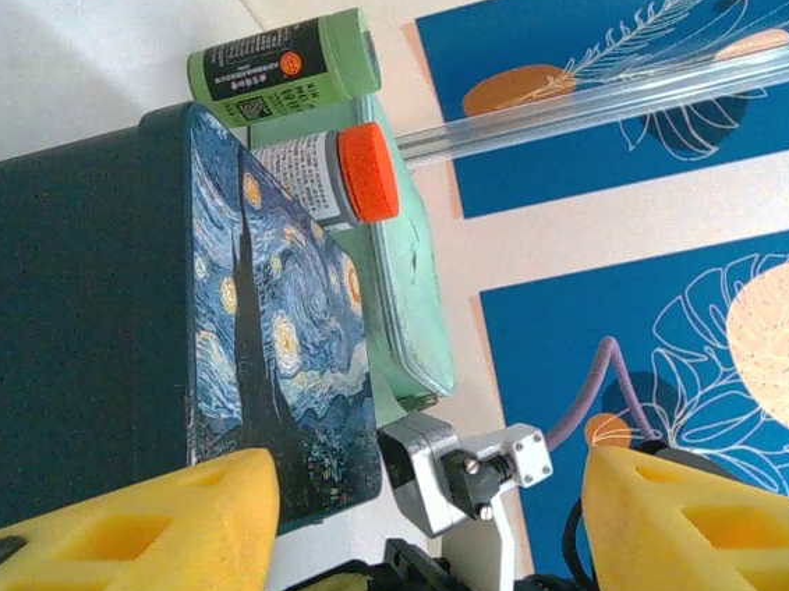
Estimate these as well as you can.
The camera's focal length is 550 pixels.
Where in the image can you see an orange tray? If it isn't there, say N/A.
N/A

left or right to line up w/ the box at column 254, row 343? Tell me briefly. If it isn't there, say N/A.
Left for the box at column 254, row 343.

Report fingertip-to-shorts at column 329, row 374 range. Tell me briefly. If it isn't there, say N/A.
N/A

